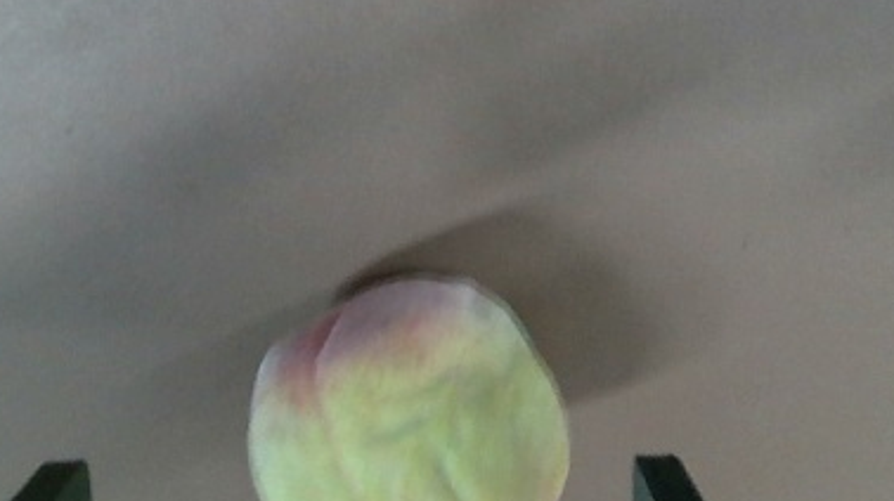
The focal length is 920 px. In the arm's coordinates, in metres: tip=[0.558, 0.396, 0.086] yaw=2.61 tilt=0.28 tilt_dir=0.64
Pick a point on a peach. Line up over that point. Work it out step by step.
Peach: pixel (410, 445)
Going straight down, the gripper lands at: (401, 312)
Offset right in the picture ~ 0.003 m
Offset up in the picture ~ -0.021 m
Picture right, in the arm's axes = (cos(yaw), sin(yaw)) = (cos(2.61), sin(2.61)) = (-0.862, 0.507)
Picture up, in the arm's axes = (-sin(yaw), cos(yaw)) = (-0.507, -0.862)
Move = offset right * picture right + offset up * picture up = 0.003 * (-0.862, 0.507) + (-0.021) * (-0.507, -0.862) = (0.008, 0.020) m
New position = tip + move = (0.558, 0.396) + (0.008, 0.020) = (0.566, 0.416) m
Distance to move = sqrt(0.008**2 + 0.020**2) = 0.022 m
Lined up before the move (within 0.02 m)? 0.022 >= 0.02, so no
